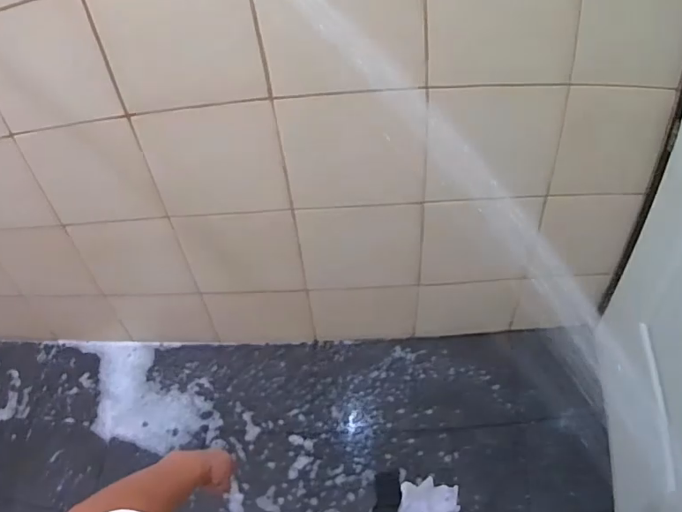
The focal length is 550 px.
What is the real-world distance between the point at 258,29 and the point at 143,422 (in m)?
1.201

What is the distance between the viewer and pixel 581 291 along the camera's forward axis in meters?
1.505

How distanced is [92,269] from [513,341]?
1.321 m

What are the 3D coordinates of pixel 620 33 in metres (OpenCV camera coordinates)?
(0.576, -0.422, 0.915)

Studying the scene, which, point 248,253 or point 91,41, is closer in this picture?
point 91,41

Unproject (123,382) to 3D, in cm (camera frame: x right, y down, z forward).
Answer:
(-68.3, 41.4, 161.3)

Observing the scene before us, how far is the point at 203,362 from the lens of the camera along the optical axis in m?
1.668

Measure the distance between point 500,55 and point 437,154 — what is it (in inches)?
10.82

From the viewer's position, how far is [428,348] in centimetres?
170.1

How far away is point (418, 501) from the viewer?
0.469 metres

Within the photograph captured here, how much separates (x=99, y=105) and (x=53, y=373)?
1079 millimetres

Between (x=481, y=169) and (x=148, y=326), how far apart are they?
1128mm

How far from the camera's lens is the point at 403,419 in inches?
59.18

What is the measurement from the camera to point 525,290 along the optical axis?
1.556 metres

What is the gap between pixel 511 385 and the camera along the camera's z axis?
1.625 m

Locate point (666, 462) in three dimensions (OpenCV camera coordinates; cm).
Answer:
(76.4, 46.2, 101.4)

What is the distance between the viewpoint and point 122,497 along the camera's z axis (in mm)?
411

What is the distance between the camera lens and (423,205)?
1.281m

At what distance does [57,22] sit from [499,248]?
3.817ft
